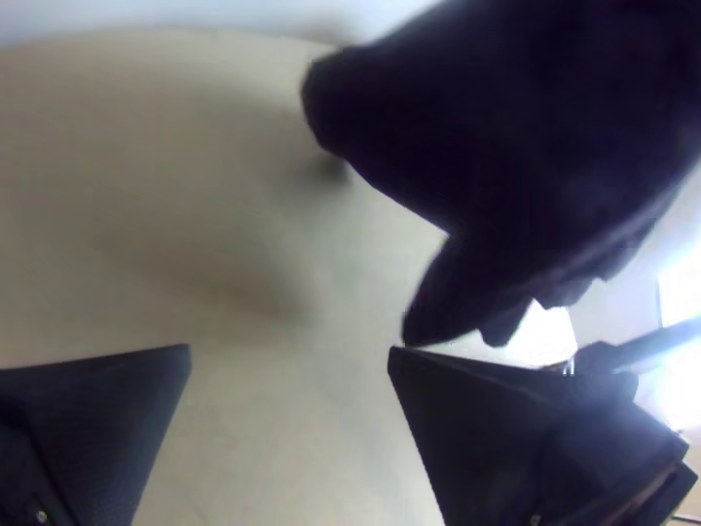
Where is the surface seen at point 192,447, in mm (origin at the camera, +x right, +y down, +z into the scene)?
(-108, 134, 195)

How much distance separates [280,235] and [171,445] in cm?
20.5

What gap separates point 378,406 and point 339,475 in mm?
76

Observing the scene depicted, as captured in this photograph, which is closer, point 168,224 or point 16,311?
point 16,311

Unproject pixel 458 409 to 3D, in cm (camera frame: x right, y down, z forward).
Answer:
(2.8, 3.5, 7.4)

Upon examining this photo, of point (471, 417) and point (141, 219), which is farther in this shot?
point (141, 219)

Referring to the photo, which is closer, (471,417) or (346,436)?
(471,417)

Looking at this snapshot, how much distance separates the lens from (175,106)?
0.959 feet

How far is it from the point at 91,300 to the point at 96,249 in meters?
0.042

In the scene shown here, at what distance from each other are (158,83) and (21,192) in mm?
195

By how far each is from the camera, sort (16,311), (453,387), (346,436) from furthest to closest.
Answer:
(346,436) → (16,311) → (453,387)

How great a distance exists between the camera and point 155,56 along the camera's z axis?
0.301 meters

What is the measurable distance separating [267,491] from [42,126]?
15.29 inches

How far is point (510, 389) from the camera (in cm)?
5.9

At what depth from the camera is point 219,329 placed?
24.1 cm

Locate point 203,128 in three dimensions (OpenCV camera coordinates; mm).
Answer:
(-146, -141, 302)

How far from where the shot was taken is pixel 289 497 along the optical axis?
21.9 cm

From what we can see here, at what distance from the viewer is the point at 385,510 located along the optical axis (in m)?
0.259

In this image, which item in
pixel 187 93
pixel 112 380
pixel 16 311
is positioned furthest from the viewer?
pixel 187 93

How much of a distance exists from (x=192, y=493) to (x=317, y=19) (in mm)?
778

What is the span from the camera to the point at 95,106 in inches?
9.38

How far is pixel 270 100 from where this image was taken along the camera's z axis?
37.3 centimetres

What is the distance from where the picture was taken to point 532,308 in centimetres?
55.8
